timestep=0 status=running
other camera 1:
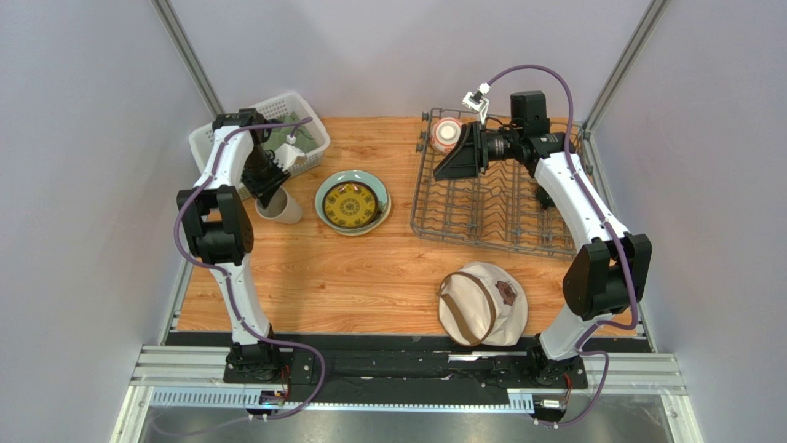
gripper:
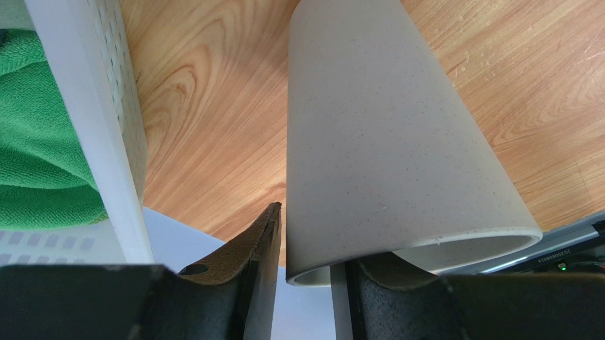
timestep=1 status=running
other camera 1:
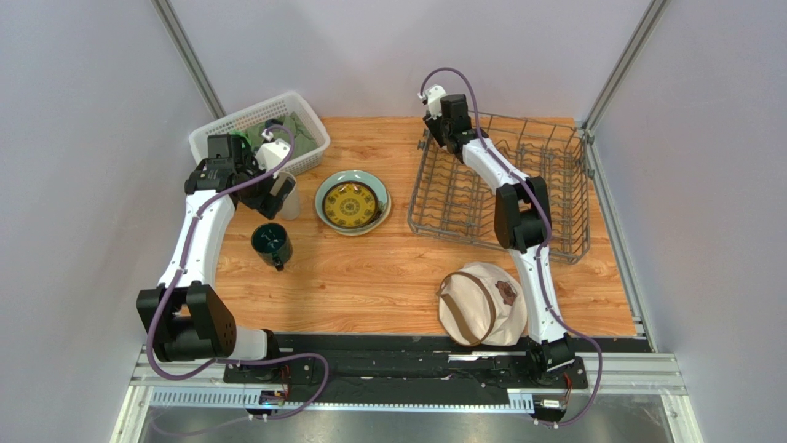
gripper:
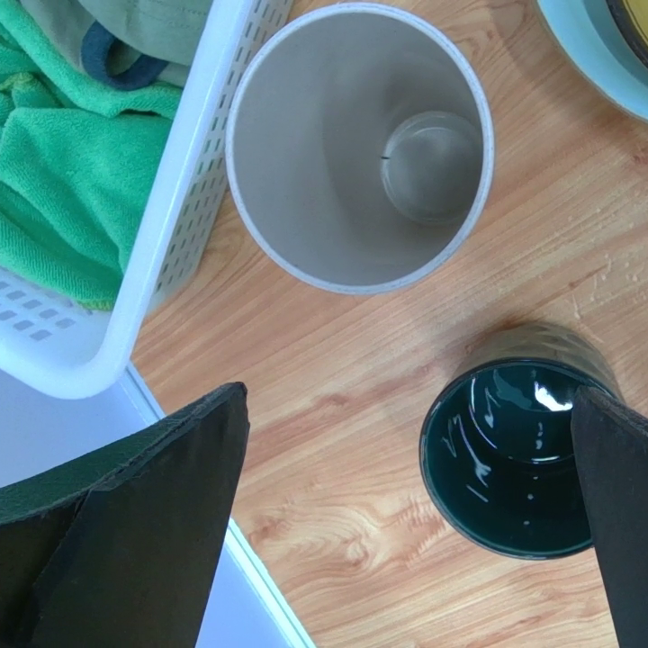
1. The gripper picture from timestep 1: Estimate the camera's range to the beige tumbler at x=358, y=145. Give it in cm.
27.8 cm.
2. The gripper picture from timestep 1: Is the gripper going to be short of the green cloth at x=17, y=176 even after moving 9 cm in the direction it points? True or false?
True.
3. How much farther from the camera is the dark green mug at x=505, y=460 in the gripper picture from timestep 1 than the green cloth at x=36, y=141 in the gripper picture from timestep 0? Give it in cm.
13.8 cm.
